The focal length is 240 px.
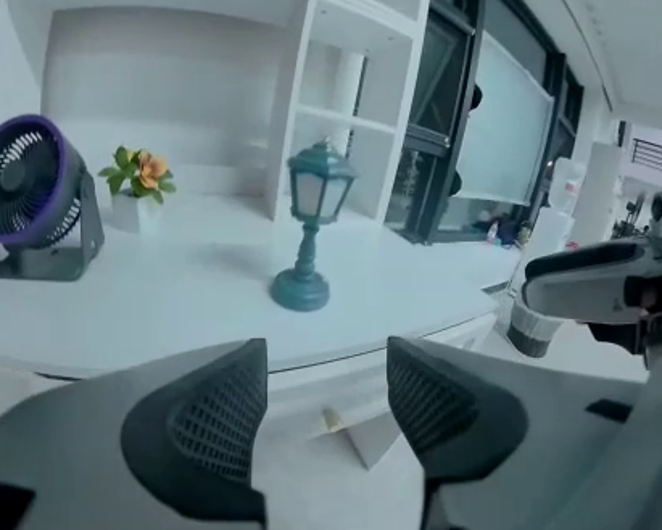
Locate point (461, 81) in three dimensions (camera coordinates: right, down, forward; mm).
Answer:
(822, -1087, 1133)

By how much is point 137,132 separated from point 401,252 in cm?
78.2

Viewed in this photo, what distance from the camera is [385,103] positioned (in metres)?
0.531

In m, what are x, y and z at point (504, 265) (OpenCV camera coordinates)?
(1.498, 0.047, 1.890)

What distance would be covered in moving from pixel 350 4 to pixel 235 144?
0.504 metres

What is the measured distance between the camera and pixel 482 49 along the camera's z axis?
3.691ft

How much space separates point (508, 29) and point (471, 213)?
158.4 centimetres

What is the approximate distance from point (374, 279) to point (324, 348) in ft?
0.549

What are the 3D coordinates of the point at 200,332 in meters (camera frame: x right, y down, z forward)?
(-0.125, 0.069, 0.222)

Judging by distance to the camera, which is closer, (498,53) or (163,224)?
(163,224)

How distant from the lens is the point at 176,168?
1.815 ft

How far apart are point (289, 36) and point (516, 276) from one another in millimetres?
2483

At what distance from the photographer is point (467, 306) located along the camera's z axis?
35.4 cm

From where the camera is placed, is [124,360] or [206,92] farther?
[206,92]

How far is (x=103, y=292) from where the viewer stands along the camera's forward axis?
221 mm

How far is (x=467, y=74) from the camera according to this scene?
3.592 ft

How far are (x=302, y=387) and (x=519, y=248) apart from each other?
261.1cm

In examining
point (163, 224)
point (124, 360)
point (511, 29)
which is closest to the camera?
point (124, 360)

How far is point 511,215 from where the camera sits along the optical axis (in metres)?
2.328

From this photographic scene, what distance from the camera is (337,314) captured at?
29.2 cm

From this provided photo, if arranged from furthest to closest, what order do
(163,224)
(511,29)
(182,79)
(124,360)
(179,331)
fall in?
(511,29) → (182,79) → (163,224) → (179,331) → (124,360)

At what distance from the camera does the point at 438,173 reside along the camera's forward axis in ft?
4.715
